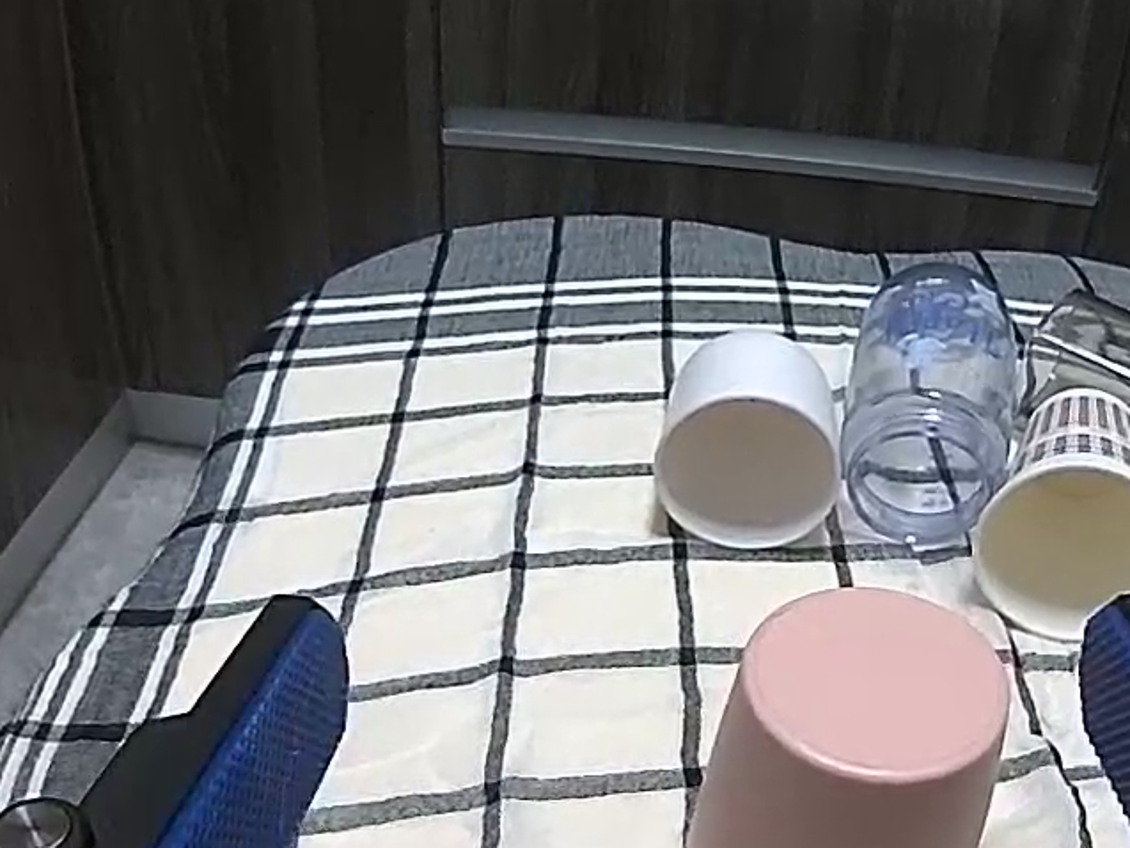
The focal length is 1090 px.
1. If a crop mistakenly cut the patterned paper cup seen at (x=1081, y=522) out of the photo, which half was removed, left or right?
Right.
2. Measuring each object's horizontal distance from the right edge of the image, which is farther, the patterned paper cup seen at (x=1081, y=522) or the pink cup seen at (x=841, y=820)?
The pink cup.
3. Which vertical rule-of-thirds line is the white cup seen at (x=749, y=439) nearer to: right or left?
Right.
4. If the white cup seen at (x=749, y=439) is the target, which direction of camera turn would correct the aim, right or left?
Right.
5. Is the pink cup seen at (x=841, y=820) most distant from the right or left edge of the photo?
Left.
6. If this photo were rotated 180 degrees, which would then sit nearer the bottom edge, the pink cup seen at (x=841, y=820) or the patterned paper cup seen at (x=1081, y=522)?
The patterned paper cup.
